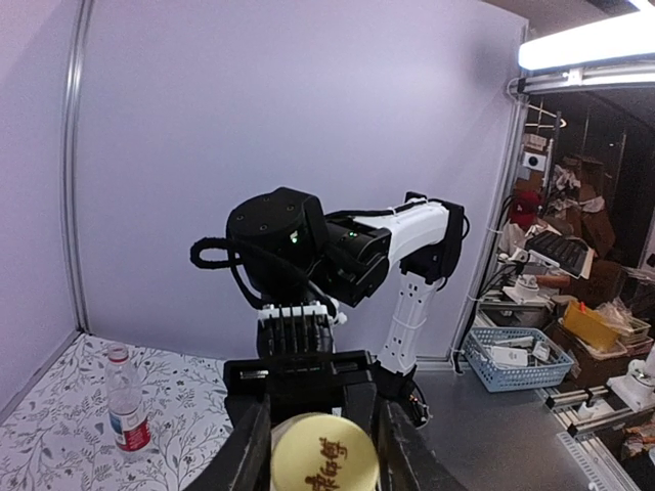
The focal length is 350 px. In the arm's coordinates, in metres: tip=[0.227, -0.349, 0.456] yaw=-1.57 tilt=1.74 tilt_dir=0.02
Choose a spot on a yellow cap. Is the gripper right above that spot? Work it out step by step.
Yellow cap: at (323, 454)
Where the gripper would land: (325, 417)
Offset right in the picture ≈ 0.000 m
Offset up in the picture ≈ -0.011 m
Picture right, in the arm's axes = (cos(yaw), sin(yaw)) = (cos(-1.57), sin(-1.57)) = (0.001, -1.000)
Picture up, in the arm's axes = (-sin(yaw), cos(yaw)) = (1.000, 0.001)
Move = offset right * picture right + offset up * picture up = 0.000 * (0.001, -1.000) + (-0.011) * (1.000, 0.001) = (-0.011, 0.000) m
Goal = tip + move = (0.227, -0.349) + (-0.011, 0.000) = (0.216, -0.349) m
Distance to move = sqrt((-0.011)^2 + 0.000^2) = 0.011 m
Lined up (within 0.02 m)? 0.011 < 0.02, so yes
